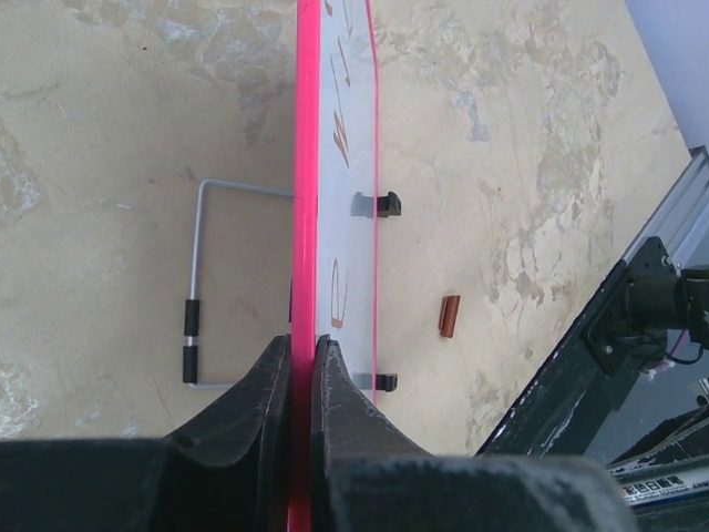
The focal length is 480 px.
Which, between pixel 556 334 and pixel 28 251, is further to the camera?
pixel 556 334

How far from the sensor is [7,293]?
28.4cm

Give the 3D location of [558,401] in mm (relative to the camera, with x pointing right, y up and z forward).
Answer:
(226, -151, 537)

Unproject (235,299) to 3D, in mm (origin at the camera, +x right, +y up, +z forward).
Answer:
(-91, -26, 359)

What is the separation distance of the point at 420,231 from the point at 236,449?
0.400m

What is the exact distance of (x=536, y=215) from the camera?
541 mm

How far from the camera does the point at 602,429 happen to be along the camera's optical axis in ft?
1.867

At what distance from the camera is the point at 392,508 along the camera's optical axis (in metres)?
0.031

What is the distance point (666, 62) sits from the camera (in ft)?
2.249

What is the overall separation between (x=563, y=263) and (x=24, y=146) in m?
0.530

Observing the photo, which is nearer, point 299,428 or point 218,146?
point 299,428

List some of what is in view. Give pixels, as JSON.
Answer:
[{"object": "bent wire stand", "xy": [192, 318]}]

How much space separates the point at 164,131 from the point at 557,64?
1.535 feet

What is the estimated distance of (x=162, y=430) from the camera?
12.85 inches

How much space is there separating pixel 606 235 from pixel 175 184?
51.8cm

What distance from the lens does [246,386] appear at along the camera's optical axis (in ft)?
0.329

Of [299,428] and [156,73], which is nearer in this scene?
[299,428]

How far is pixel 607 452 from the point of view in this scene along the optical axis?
22.57 inches
